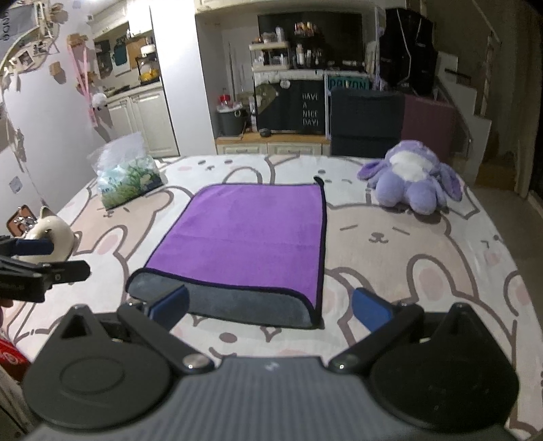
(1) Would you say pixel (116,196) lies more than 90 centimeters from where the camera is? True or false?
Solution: False
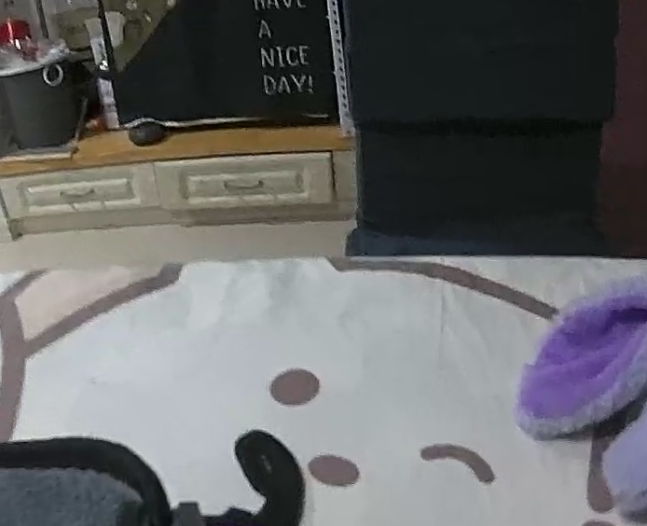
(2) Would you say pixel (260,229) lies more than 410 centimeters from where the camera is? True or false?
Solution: False
